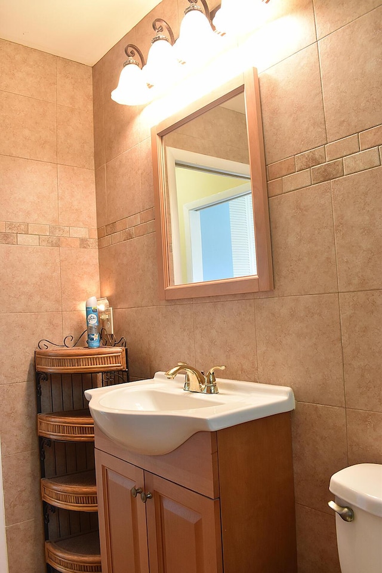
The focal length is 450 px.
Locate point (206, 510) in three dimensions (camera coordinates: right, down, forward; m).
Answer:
(0.04, 0.57, 1.15)

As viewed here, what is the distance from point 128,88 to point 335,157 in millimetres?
996

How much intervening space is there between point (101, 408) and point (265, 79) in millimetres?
1140

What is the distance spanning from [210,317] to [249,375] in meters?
0.26

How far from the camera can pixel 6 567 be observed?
193 cm

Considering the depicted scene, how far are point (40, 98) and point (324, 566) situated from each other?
2.24 m

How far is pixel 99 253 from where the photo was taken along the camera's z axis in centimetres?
233

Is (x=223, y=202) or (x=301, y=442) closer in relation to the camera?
(x=301, y=442)

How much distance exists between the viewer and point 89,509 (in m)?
1.81

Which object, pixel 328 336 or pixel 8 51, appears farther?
pixel 8 51

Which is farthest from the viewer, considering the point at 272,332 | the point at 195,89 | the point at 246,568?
the point at 195,89

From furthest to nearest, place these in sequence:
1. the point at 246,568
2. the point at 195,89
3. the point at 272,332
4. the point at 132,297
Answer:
the point at 132,297 > the point at 195,89 > the point at 272,332 > the point at 246,568

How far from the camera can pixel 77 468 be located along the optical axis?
215 cm

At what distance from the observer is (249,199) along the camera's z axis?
1473mm

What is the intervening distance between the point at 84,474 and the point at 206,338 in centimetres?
97

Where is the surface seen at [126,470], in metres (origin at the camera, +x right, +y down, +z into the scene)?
(-0.21, 0.59, 1.45)

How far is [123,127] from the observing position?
2.15m

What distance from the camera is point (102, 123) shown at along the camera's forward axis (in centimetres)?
231

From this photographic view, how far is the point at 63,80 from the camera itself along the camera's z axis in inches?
90.0

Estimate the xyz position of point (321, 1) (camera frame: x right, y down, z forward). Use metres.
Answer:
(0.37, -0.81, 1.28)

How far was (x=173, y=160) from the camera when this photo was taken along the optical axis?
1818 millimetres

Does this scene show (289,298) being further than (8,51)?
No

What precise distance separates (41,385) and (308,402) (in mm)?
1316
